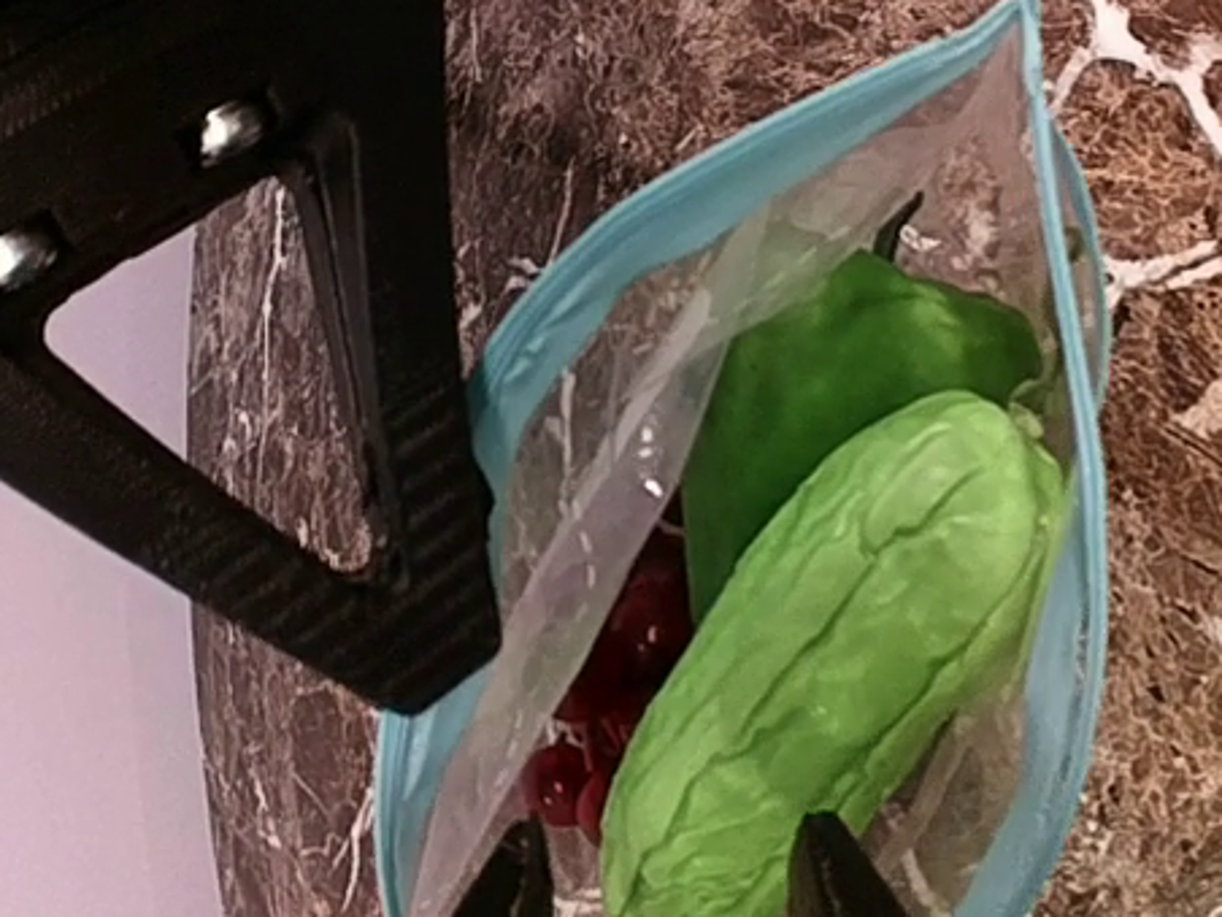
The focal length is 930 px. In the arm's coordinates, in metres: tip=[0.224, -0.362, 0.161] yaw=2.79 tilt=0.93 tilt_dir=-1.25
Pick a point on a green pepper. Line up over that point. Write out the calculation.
Green pepper: at (882, 339)
Going straight down, the gripper lands at: (824, 803)
Gap right in the image: about 0.006 m
Gap up in the image: about 0.067 m
Image right, in the arm's axes = (cos(yaw), sin(yaw)) = (cos(2.79), sin(2.79)) = (-0.939, 0.344)
Image up, in the arm's axes = (-sin(yaw), cos(yaw)) = (-0.344, -0.939)
Move = gap right * image right + gap up * image up = 0.006 * (-0.939, 0.344) + 0.067 * (-0.344, -0.939) = (-0.029, -0.061) m
Target = tip + move = (0.224, -0.362) + (-0.029, -0.061) = (0.195, -0.423) m
Distance to move = sqrt((-0.029)^2 + (-0.061)^2) = 0.068 m
Lined up before moving (within 0.02 m)? 0.068 >= 0.02, so no
